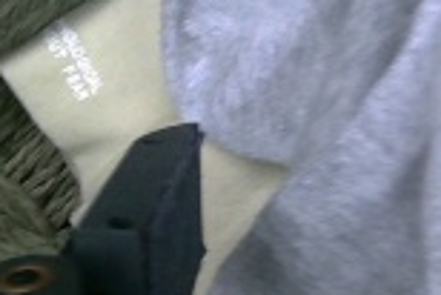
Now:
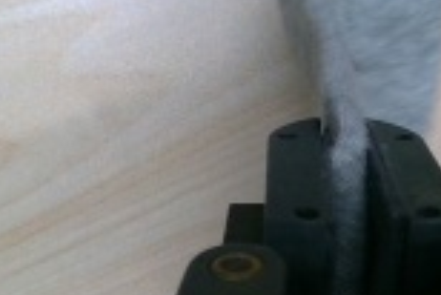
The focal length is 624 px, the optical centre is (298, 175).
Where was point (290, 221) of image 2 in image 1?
on the gripper
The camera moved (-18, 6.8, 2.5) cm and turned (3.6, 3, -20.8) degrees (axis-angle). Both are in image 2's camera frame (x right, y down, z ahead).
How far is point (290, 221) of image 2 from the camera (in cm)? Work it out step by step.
In image 1: it moves with the camera, so can't triangulate
Estimated depth ≈ 8.4 cm
